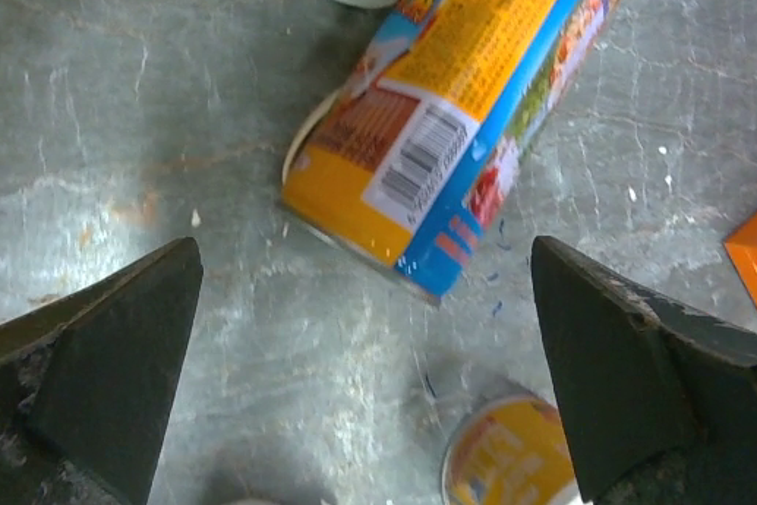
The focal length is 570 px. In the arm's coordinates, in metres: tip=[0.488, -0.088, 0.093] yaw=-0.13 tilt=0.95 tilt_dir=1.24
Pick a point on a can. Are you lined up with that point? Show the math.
Can: at (407, 170)
Spot straight below the gripper: (353, 247)
Gap right in the image ≈ 0.015 m
Gap up in the image ≈ 0.021 m
Image right, in the arm's axes = (cos(yaw), sin(yaw)) = (cos(-0.13), sin(-0.13)) = (0.992, -0.130)
Image up, in the arm's axes = (-sin(yaw), cos(yaw)) = (0.130, 0.992)
Move = gap right × image right + gap up × image up = 0.015 × (0.992, -0.130) + 0.021 × (0.130, 0.992) = (0.018, 0.019) m
Goal = tip + move = (0.488, -0.088) + (0.018, 0.019) = (0.506, -0.069) m
Length of the move = √(0.018² + 0.019²) = 0.026 m
Lined up (within 0.02 m)? 0.026 ≥ 0.02, so no
